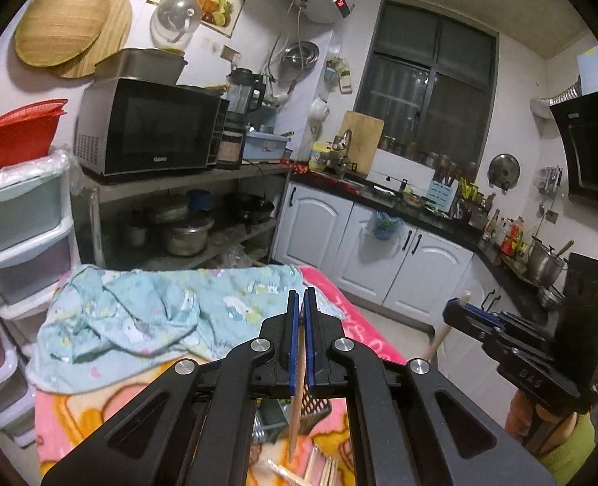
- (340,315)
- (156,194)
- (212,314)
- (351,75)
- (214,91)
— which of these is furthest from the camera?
(351,75)

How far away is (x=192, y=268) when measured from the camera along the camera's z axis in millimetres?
946

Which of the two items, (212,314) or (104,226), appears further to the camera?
(104,226)

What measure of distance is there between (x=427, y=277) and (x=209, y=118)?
1.43 m

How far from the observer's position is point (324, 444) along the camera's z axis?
0.972ft

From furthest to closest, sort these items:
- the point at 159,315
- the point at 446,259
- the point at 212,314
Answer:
the point at 446,259 → the point at 212,314 → the point at 159,315

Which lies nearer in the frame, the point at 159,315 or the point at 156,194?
the point at 159,315

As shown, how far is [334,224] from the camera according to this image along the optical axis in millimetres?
1476

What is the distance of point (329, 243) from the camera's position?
1531mm

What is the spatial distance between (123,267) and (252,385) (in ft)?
2.97

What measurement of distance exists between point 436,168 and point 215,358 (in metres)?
1.93

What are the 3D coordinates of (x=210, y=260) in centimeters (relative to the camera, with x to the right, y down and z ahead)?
(-42.1, 8.3, 109.6)

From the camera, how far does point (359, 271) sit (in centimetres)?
151.4

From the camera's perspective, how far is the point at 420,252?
1319 millimetres

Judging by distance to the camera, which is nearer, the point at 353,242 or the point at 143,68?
the point at 143,68

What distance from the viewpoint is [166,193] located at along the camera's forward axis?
1061 mm

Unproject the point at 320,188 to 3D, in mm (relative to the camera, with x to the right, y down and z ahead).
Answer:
(128, -329, 1440)

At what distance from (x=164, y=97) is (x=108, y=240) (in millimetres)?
566

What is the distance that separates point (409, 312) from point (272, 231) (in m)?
1.09

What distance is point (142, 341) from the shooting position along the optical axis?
0.35 metres

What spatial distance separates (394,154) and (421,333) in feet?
4.52

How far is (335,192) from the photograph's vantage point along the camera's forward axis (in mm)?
1410

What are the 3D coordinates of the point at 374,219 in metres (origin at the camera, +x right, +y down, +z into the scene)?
(0.433, -0.136, 1.336)
